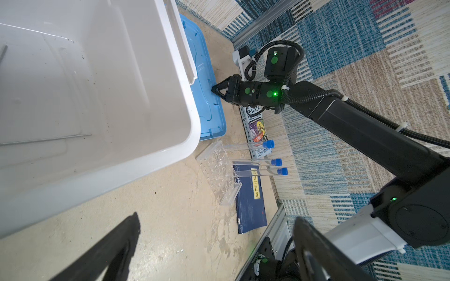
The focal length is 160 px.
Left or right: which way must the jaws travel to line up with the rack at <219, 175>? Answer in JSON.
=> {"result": "right"}
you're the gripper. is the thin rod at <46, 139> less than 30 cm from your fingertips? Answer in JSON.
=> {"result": true}
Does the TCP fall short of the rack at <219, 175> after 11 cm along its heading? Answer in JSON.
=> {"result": true}
